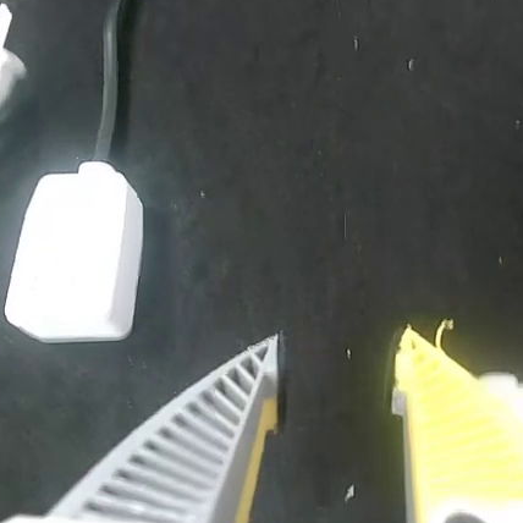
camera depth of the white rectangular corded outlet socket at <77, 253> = 15 cm.
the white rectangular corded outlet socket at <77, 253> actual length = 5 cm.
